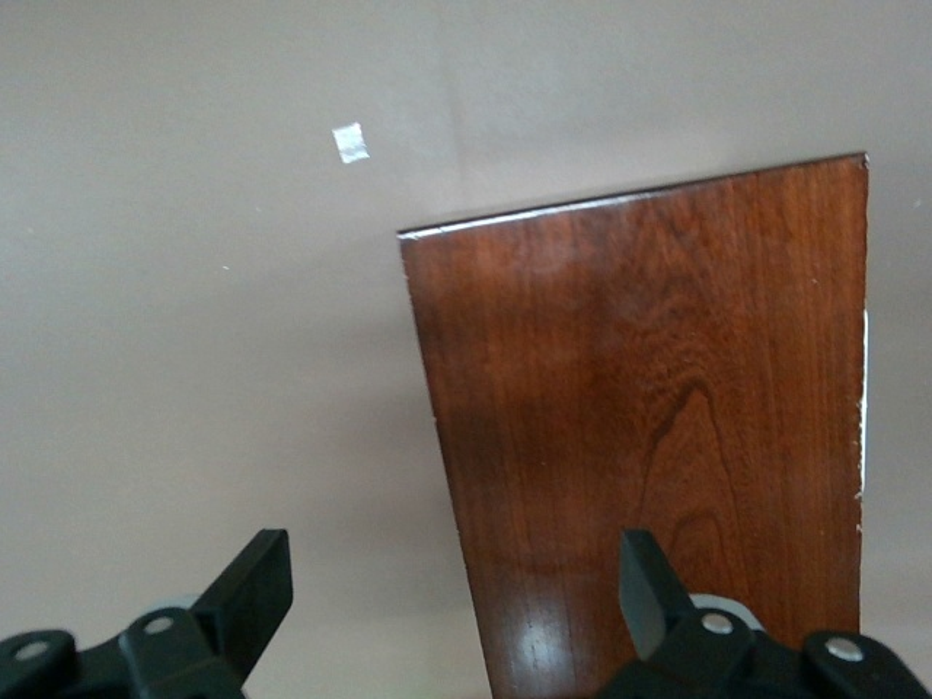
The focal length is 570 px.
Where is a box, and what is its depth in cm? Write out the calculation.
Pixel: (656, 439)
Edges: (445, 472), (866, 401)
Apparent size = √((866 - 445)² + (472 - 401)²) = 427 px
Real size ≈ 25.7 cm
Distance = focal length × real size / apparent size = 570 × 25.7 / 427 = 34.3 cm
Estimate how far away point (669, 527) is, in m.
0.36
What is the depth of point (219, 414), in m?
0.57
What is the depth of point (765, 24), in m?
0.47
